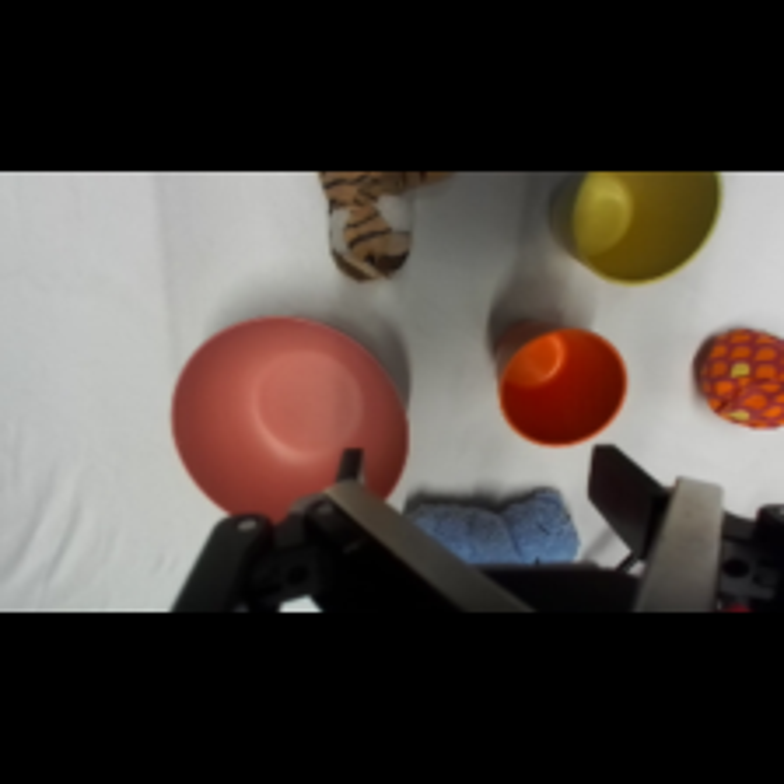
With pixel x increasing to the right, is the image centre's x minus the orange cup's x-coordinate positive or negative?
Answer:
negative
Relative to the orange cup, is steering to the left a move toward or away from it?
Answer:
away from
